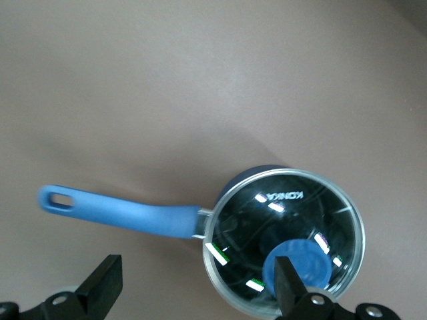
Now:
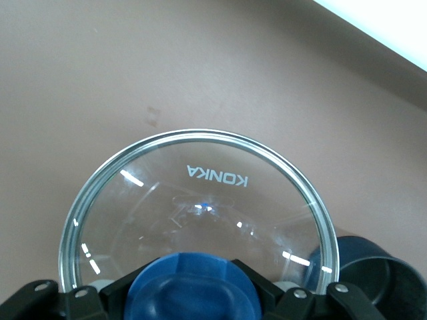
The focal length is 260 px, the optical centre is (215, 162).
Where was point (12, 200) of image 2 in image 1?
out of view
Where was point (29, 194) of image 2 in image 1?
out of view
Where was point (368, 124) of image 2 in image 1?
[333, 21]
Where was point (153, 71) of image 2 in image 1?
out of view
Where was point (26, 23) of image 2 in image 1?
out of view
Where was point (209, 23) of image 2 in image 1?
out of view
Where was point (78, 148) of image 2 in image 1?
out of view
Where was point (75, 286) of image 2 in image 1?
on the gripper
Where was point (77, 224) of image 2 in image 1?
moved
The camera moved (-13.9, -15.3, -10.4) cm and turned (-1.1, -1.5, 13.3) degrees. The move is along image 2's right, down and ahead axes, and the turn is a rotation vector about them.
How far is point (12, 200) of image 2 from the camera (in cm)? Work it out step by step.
In image 1: out of view, so can't triangulate
Estimated depth ≈ 44.8 cm
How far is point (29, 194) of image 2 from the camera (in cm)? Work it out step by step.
In image 1: out of view, so can't triangulate
Estimated depth ≈ 44.6 cm
